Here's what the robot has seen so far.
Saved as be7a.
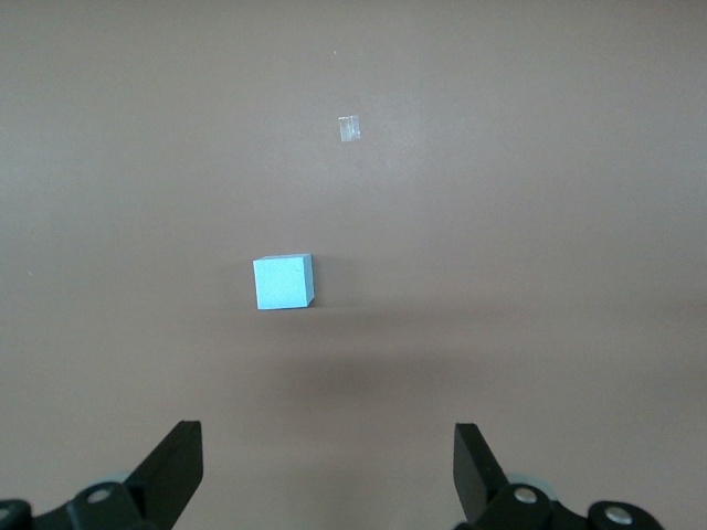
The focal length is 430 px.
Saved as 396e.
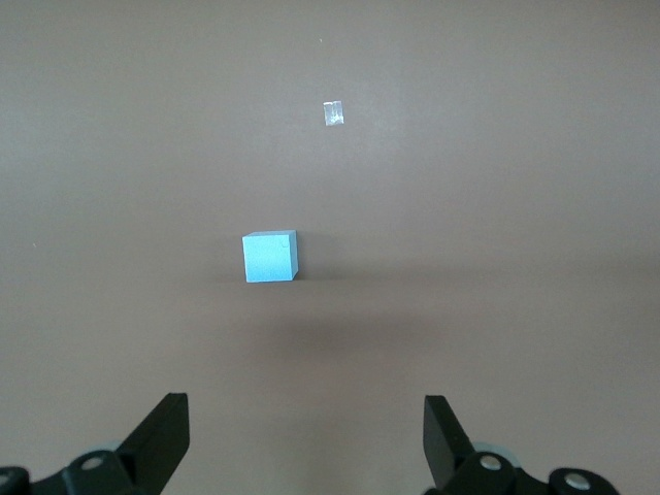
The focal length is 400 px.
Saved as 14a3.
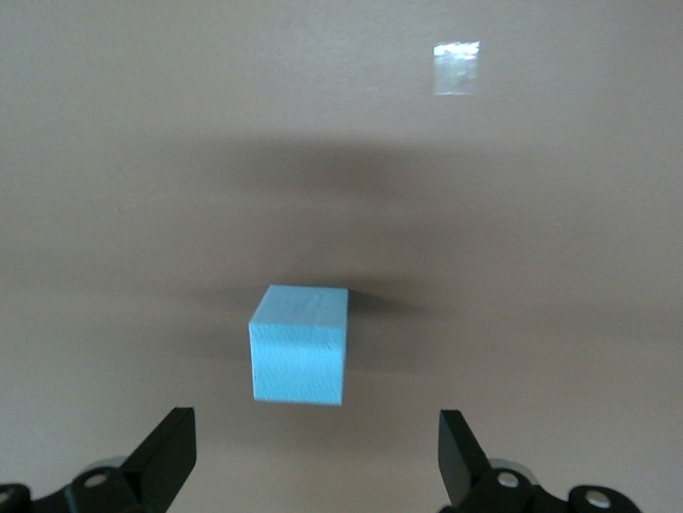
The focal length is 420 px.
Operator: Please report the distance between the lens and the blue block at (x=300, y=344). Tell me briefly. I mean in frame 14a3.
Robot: Its depth is about 24.6 centimeters.
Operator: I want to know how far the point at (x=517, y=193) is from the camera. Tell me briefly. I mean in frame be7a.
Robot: The point at (x=517, y=193) sits about 54.6 centimeters away.
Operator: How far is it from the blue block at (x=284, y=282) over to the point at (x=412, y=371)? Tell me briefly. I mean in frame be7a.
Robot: Just about 21.8 centimeters.
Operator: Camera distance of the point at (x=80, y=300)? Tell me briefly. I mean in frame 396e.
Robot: About 60.6 centimeters from the camera.
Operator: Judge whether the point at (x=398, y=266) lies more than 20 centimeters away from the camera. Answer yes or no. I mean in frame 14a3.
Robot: yes
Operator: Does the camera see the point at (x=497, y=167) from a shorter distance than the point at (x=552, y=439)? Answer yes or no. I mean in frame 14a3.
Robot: yes
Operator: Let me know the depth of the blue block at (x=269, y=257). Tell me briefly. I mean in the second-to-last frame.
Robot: Approximately 51.9 centimeters.
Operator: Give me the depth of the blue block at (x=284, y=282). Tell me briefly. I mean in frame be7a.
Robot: Looks like 51.5 centimeters.
